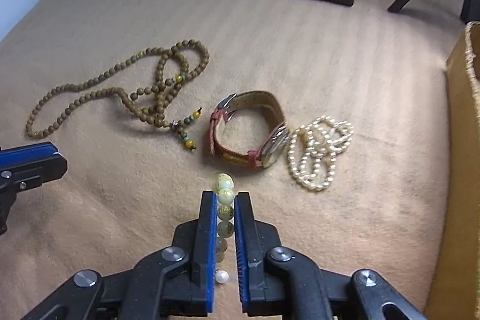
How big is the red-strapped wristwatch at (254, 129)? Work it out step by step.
Actual size ≈ 5.6 cm
Edges: (209, 132), (286, 127)
Apparent size = sqrt((286 - 209)^2 + (132 - 127)^2) = 77 px
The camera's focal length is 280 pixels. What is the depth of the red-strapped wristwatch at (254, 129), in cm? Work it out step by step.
Distance = focal length * actual size / apparent size = 280 * 5.6 / 77 = 20.4 cm
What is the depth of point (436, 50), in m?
0.237
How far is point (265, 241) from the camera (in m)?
0.084
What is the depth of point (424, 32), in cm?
25.3
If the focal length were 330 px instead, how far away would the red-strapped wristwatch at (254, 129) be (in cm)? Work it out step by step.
Distance = focal length * actual size / apparent size = 330 * 5.6 / 77 = 24.0 cm
